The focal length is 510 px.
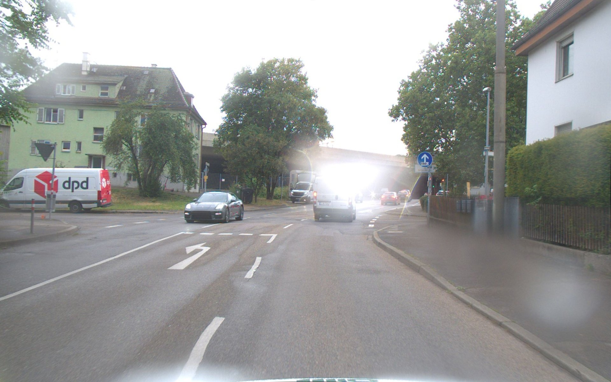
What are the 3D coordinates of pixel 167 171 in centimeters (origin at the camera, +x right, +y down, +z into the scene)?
(-1330, -150, 4776)

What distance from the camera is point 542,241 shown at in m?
11.4

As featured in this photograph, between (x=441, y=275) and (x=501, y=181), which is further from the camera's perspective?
(x=501, y=181)

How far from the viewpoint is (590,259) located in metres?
9.49

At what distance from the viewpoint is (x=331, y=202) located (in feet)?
85.8

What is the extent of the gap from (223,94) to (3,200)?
127 feet

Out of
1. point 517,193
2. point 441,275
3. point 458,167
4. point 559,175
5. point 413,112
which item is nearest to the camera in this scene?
point 441,275

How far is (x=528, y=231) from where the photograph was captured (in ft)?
39.5

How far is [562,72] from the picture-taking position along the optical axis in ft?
58.8

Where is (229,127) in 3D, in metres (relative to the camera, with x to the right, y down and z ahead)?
(-8.16, -5.83, 51.85)

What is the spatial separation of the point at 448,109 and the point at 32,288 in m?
33.6

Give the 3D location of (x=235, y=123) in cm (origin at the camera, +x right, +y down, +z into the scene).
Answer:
(-790, -655, 5456)

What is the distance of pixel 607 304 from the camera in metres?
6.94

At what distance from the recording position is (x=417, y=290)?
27.2 ft

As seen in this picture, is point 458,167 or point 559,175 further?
point 458,167

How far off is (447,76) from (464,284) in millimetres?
32915

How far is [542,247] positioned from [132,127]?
35.2 m

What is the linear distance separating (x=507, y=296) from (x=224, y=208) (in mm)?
17990

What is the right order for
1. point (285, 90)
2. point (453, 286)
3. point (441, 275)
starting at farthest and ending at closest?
point (285, 90) → point (441, 275) → point (453, 286)

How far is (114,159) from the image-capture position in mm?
47659

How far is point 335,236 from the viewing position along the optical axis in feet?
59.2

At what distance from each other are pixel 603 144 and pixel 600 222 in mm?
1375

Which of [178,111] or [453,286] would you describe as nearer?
[453,286]
